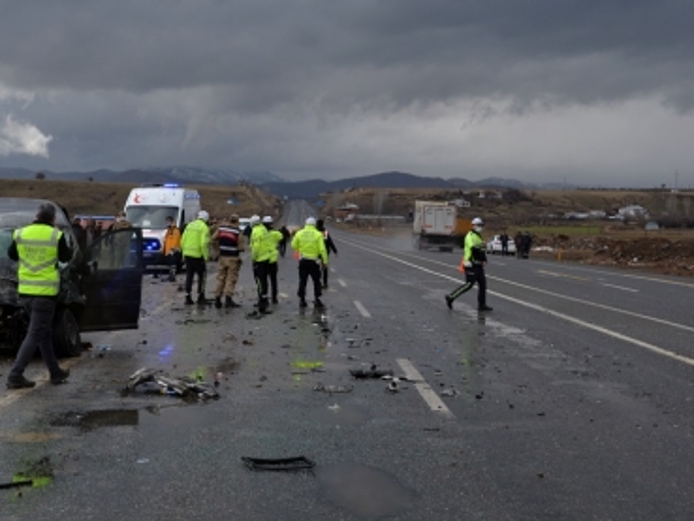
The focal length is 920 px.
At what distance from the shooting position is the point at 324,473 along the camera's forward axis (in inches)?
242

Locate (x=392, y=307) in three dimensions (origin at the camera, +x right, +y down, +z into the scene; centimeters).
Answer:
(87, 93, 1859)

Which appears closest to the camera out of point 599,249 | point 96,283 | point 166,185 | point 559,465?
point 559,465

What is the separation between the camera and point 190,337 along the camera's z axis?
13296 mm

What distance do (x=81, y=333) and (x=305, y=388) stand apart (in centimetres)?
491

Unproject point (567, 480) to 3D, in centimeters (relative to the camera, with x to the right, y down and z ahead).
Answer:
(141, 142, 621)

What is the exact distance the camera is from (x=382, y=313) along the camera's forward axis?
1739 cm

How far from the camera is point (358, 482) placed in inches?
234

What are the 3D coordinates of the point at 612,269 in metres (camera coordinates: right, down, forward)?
(11.25, 0.37, 40.91)

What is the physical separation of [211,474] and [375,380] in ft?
13.4

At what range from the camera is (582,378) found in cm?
1038

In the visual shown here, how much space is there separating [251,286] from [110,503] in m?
18.5

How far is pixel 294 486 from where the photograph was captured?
19.0ft

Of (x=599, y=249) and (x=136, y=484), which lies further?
(x=599, y=249)

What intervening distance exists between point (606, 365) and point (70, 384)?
6.25 metres

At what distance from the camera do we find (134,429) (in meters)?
7.24

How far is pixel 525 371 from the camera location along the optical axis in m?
10.8

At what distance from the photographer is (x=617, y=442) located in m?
7.36

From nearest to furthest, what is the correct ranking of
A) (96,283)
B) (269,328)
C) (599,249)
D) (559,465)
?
(559,465) → (96,283) → (269,328) → (599,249)

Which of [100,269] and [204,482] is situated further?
[100,269]

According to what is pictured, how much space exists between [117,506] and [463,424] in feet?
11.3

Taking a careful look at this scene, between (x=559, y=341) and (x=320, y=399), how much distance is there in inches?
234

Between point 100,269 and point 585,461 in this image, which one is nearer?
point 585,461
